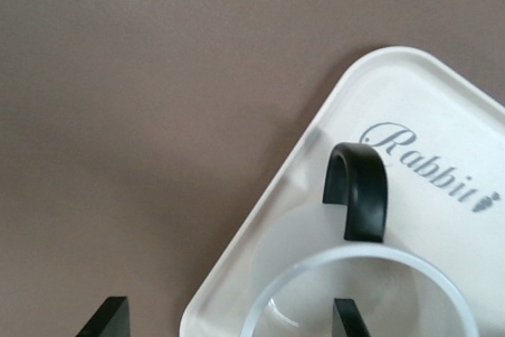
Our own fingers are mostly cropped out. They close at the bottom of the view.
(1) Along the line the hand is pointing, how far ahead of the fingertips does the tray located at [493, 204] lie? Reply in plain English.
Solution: The approach-axis offset between the TCP and the tray is 8.6 cm.
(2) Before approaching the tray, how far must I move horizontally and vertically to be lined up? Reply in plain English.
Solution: To face the tray head-on, the hand should translate 14.5 cm right and 3.2 cm up.
